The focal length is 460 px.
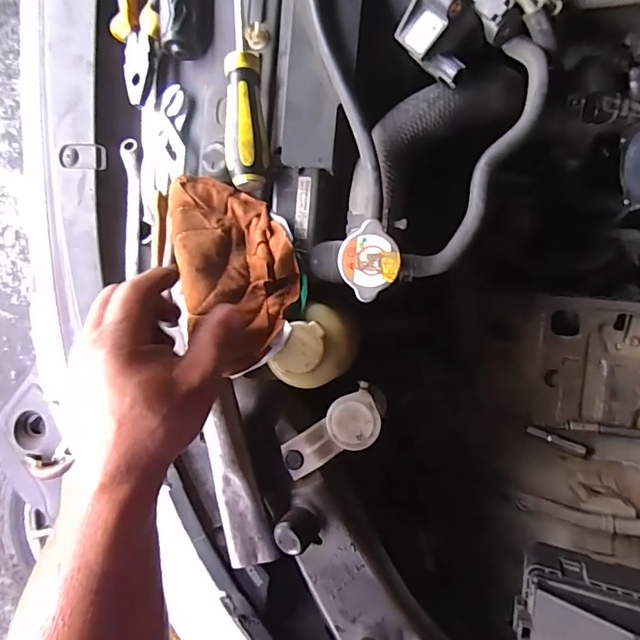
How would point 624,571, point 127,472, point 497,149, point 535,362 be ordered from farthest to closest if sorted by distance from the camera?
point 535,362 → point 624,571 → point 497,149 → point 127,472

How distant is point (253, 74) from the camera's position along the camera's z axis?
36.1cm

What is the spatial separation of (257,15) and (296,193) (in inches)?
6.30

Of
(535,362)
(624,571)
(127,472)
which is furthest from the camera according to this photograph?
(535,362)

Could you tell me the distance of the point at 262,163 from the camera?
0.355 m

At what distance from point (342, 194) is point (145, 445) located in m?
0.239

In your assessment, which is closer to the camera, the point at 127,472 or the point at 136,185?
the point at 127,472

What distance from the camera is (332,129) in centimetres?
35.2

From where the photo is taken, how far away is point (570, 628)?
1.101ft

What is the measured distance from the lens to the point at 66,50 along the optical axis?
0.436 meters

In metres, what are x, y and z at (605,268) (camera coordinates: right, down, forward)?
(0.342, -0.063, 0.550)

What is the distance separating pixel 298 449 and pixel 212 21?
375 millimetres

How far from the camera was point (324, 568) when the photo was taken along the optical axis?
0.382 metres

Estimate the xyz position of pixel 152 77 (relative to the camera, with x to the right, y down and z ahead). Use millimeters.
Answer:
(-151, -220, 414)

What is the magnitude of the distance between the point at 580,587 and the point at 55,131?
0.598 m

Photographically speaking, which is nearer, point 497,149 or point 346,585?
point 497,149

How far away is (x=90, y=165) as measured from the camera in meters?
0.432

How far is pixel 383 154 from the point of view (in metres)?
0.356

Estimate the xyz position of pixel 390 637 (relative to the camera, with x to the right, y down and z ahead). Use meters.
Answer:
(0.055, 0.245, 0.363)

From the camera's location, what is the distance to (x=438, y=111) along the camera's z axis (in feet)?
1.173

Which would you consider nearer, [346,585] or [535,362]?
[346,585]

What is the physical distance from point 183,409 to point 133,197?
9.80 inches

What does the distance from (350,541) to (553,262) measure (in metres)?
0.391
